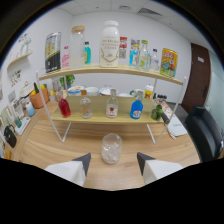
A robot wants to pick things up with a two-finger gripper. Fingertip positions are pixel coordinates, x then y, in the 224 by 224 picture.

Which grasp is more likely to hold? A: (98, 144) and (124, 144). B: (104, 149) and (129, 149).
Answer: A

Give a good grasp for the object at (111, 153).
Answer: [[99, 144], [124, 147]]

